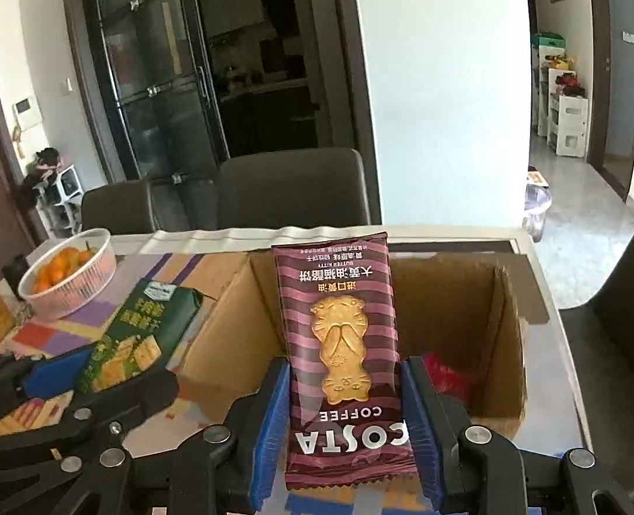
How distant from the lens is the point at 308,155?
2.552 ft

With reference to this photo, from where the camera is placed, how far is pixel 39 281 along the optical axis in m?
0.611

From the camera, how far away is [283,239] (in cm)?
68.0

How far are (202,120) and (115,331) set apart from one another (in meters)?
1.687

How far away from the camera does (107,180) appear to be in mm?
1854

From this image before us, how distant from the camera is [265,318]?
372mm

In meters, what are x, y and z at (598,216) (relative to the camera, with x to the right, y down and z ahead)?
(1.857, -0.297, 1.850)

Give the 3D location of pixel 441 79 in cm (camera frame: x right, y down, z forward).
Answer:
(42.4, -63.5, 110.4)

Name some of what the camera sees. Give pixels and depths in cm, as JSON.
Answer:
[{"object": "striped Costa biscuit packet", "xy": [341, 359], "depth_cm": 11.7}]

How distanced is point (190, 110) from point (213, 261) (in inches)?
49.86

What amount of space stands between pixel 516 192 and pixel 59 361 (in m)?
1.475

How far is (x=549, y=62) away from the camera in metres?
2.706

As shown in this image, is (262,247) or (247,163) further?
(247,163)

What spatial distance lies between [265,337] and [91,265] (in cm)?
46.6

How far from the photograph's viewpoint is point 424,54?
42.17 inches

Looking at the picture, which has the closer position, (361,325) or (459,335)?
(361,325)

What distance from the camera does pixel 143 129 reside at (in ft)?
5.723

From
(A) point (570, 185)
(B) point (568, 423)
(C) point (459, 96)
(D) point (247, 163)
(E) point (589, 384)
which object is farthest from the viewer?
(A) point (570, 185)
